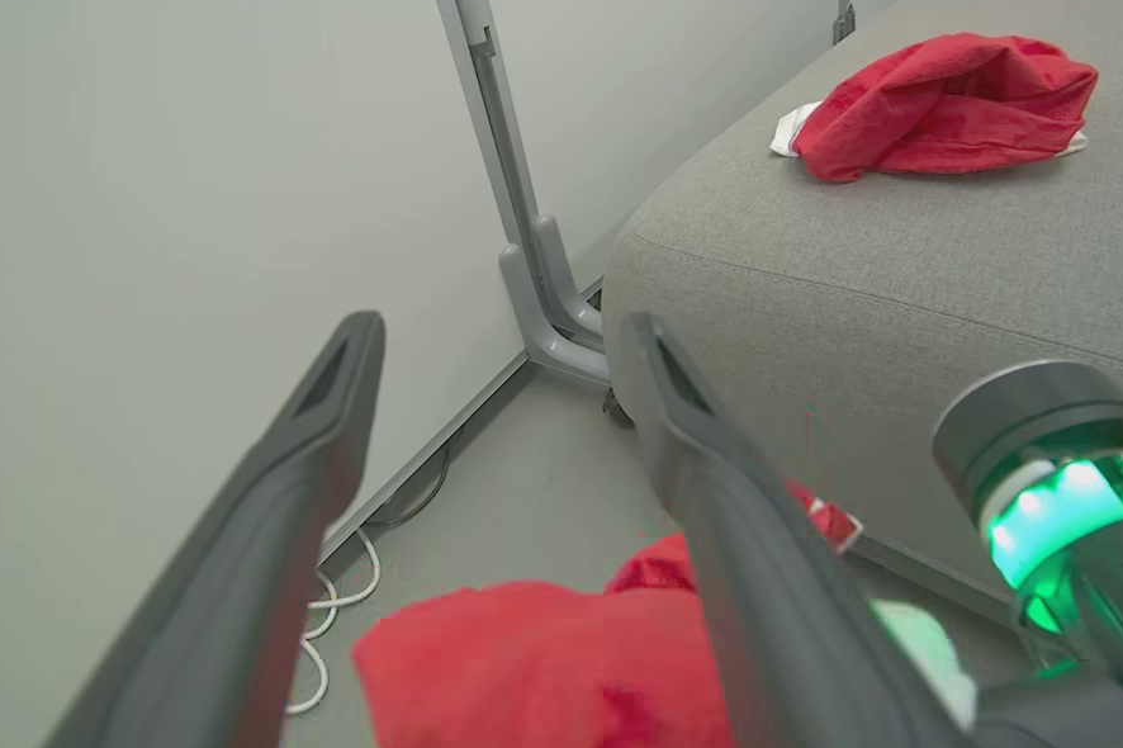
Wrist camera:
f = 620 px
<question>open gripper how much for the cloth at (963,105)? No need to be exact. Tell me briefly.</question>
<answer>To fit around the cloth at (963,105), the fingers should spread 10 centimetres.</answer>
